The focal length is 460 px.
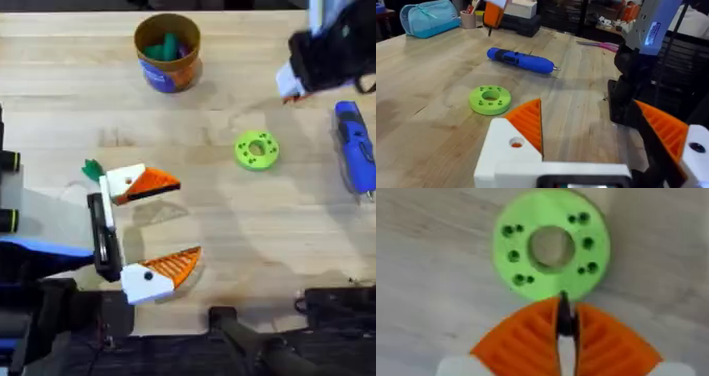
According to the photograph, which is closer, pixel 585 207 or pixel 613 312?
pixel 585 207

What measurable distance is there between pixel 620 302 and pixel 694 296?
0.194 feet

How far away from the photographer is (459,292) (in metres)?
0.379

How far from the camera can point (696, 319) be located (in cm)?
37.1

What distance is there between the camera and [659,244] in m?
0.353

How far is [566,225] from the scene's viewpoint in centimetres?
33.2

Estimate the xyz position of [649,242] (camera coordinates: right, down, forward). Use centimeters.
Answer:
(8.3, -3.1, 35.3)

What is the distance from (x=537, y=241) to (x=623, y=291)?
3.17 inches

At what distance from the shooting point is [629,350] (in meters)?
0.163

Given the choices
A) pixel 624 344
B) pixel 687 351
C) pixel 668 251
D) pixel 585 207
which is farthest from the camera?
pixel 687 351

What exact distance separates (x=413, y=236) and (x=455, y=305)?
65 millimetres

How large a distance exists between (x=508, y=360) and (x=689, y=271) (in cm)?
23.8

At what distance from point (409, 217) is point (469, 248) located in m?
0.052

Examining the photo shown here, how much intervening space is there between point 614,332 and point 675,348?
0.231m

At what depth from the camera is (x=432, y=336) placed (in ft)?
1.293

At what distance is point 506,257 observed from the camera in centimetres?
34.6

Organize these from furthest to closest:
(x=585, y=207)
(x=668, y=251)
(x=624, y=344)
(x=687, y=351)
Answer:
(x=687, y=351) > (x=668, y=251) > (x=585, y=207) > (x=624, y=344)

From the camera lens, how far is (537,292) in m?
0.353

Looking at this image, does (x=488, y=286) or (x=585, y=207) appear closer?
(x=585, y=207)

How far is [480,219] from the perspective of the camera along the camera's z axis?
0.357 metres

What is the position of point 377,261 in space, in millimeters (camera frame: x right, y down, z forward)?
(-133, -17, 375)

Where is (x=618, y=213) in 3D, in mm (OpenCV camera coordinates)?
(58, -52, 347)
